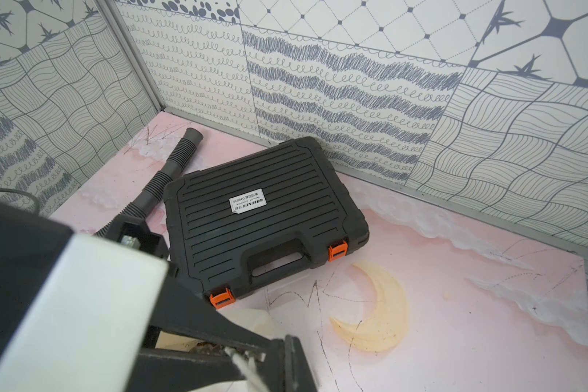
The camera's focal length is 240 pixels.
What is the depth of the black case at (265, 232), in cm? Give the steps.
Actual size ≈ 26.6 cm
Edges: (240, 158), (281, 278)
Size in the image = √((281 − 240)² + (278 − 158)²) = 127 px
Distance from the camera = focal length × actual size / size in the image = 240 × 26.6 / 127 = 50.3 cm
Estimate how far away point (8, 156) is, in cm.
54.9
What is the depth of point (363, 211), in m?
0.56
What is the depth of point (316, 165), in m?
0.53
